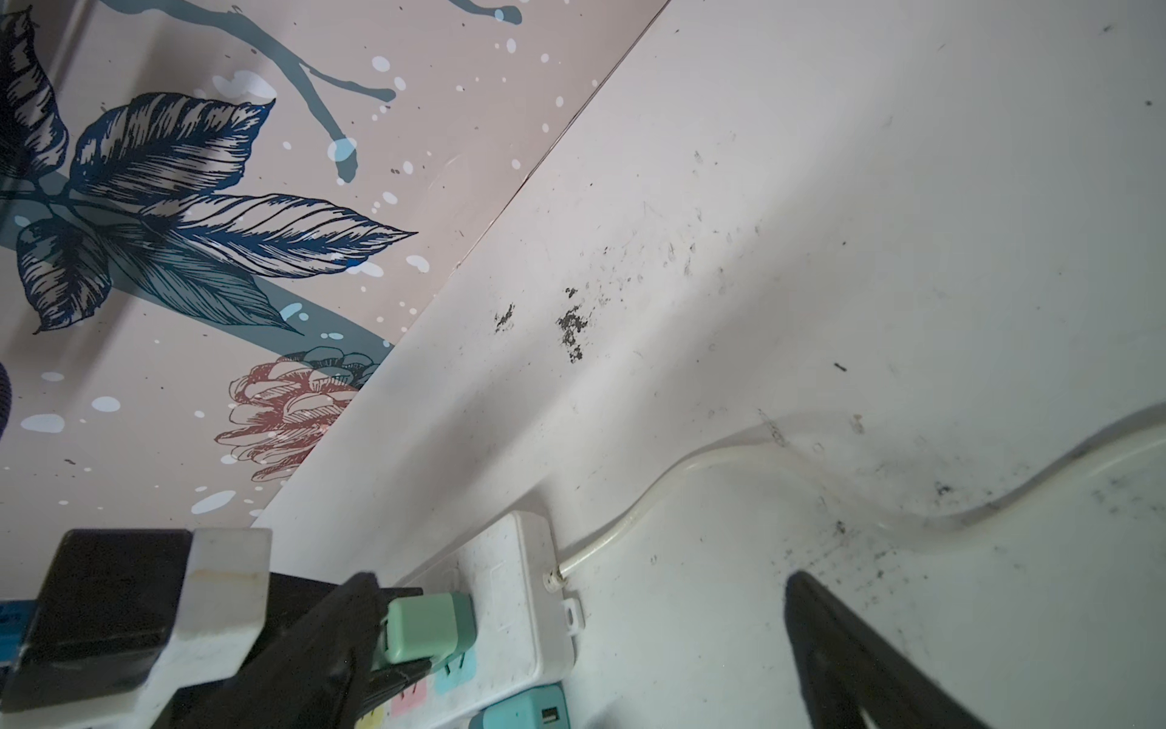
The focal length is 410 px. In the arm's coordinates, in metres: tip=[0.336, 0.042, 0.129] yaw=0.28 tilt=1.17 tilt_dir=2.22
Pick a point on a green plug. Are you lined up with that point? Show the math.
Green plug: pixel (428, 627)
Going straight down, the gripper lands at: (758, 610)
Gap right in the image ≈ -0.140 m
Gap up in the image ≈ -0.005 m
Image right, in the arm's axes = (cos(yaw), sin(yaw)) = (cos(0.28), sin(0.28)) = (0.961, 0.276)
Image up, in the arm's axes = (-sin(yaw), cos(yaw)) = (-0.276, 0.961)
Move = gap right × image right + gap up × image up = -0.140 × (0.961, 0.276) + (-0.005) × (-0.276, 0.961) = (-0.133, -0.043) m
New position = tip + move = (0.336, 0.042) + (-0.133, -0.043) = (0.203, -0.001) m
Distance to move = √((-0.133)² + (-0.043)²) = 0.140 m
Lined up (within 0.02 m)? 0.140 ≥ 0.02, so no
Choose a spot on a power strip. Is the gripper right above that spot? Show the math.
Power strip: pixel (504, 607)
Going straight down, the gripper lands at: (758, 610)
Gap right in the image ≈ -0.119 m
Gap up in the image ≈ 0.004 m
Image right, in the arm's axes = (cos(yaw), sin(yaw)) = (cos(0.28), sin(0.28)) = (0.961, 0.276)
Image up, in the arm's axes = (-sin(yaw), cos(yaw)) = (-0.276, 0.961)
Move = gap right × image right + gap up × image up = -0.119 × (0.961, 0.276) + 0.004 × (-0.276, 0.961) = (-0.115, -0.029) m
New position = tip + move = (0.336, 0.042) + (-0.115, -0.029) = (0.221, 0.013) m
Distance to move = √((-0.115)² + (-0.029)²) = 0.119 m
Lined up (within 0.02 m)? 0.119 ≥ 0.02, so no
